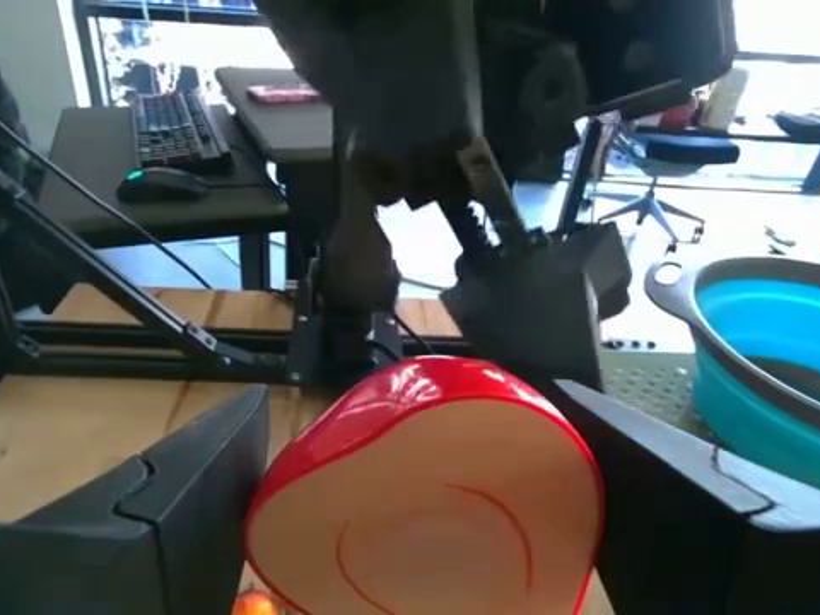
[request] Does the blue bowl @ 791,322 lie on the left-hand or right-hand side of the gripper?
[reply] Horizontally, the blue bowl @ 791,322 is offset from the gripper to the right.
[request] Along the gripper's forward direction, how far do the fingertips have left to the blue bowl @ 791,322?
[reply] Ignoring sideways offset, the blue bowl @ 791,322 is ahead of the fingertips along the tool axis by 27.8 cm.
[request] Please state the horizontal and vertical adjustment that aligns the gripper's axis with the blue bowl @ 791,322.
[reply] The in-plane displacement from the gripper axis to the blue bowl @ 791,322 amounts to 30.4 cm right and 9.6 cm down.
